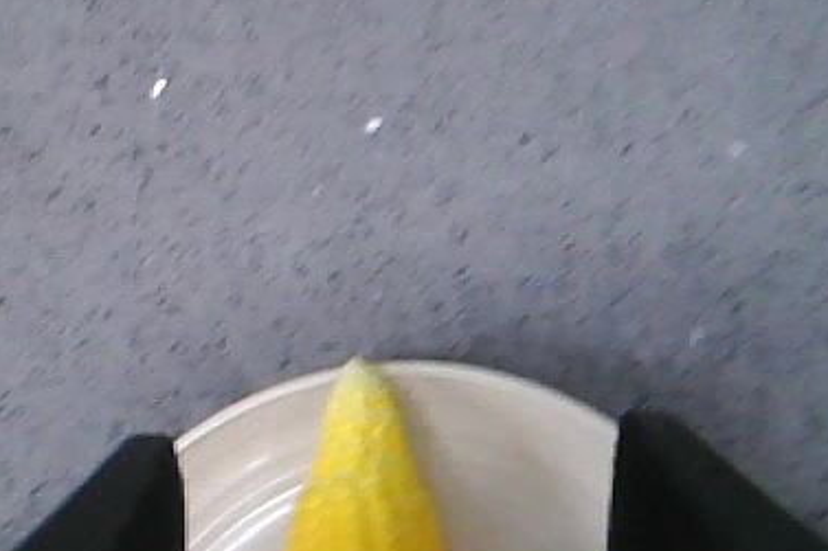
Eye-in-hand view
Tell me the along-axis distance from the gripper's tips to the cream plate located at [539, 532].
About 0.133 m along the axis.
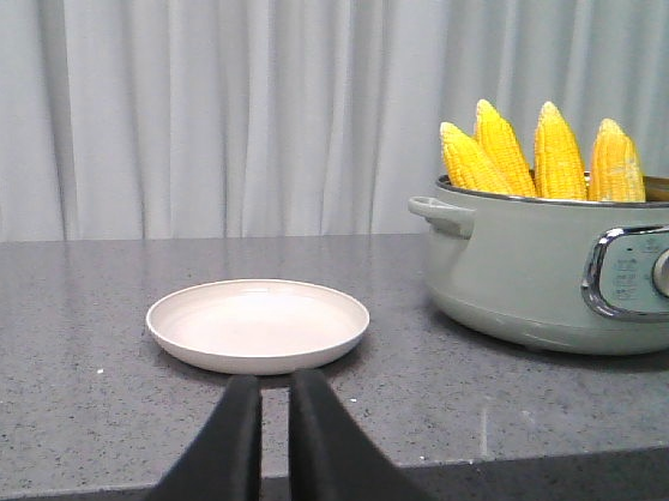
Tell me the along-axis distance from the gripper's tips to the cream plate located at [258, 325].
About 0.401 m along the axis.
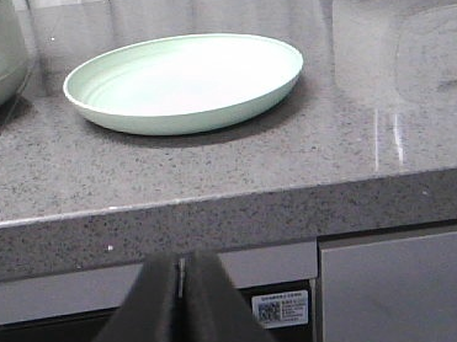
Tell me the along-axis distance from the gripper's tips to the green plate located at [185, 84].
About 0.423 m along the axis.
